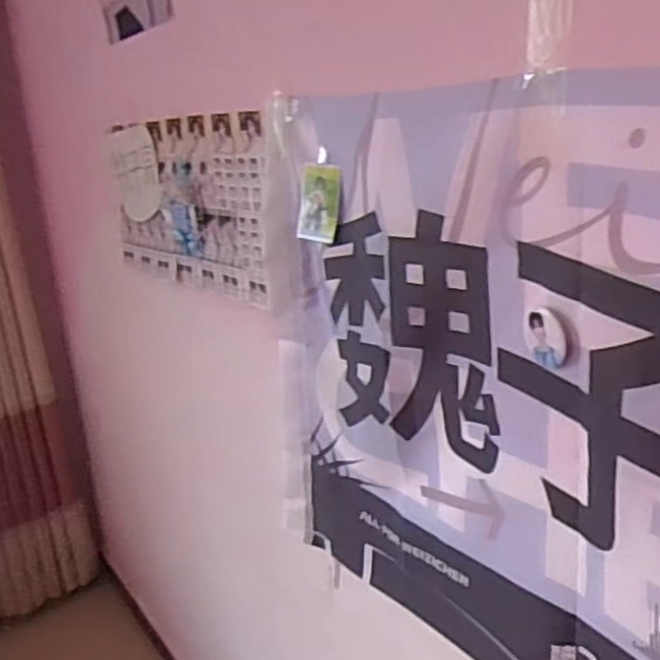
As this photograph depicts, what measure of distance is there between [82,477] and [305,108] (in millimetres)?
1796

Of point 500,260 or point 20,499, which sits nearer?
point 500,260

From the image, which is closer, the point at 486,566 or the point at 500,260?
the point at 500,260

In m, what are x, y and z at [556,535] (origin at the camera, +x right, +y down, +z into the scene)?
(0.217, 0.198, 0.697)

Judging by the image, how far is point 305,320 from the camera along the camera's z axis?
986 millimetres

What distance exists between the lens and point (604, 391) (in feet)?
1.992

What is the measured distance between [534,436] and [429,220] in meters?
0.235

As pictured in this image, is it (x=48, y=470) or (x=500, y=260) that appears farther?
(x=48, y=470)

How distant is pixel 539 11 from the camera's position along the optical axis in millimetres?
580

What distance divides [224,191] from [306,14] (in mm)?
375

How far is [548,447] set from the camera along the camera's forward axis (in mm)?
682

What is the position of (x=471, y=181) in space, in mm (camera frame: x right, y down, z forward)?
(132, -137, 679)

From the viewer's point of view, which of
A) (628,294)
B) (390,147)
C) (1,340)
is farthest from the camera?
(1,340)

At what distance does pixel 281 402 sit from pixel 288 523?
7.67 inches

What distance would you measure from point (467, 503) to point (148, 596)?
5.300 ft

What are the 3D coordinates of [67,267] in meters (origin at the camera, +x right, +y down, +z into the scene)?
(-0.765, -0.183, 2.203)

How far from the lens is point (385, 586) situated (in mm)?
986

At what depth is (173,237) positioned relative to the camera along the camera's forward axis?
1301 millimetres

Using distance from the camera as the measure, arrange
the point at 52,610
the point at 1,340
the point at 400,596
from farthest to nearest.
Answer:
the point at 52,610 → the point at 1,340 → the point at 400,596

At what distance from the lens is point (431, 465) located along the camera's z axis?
840 mm

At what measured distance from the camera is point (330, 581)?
1.117 metres

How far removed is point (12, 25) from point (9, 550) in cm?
149.6

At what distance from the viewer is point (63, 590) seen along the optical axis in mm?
2485
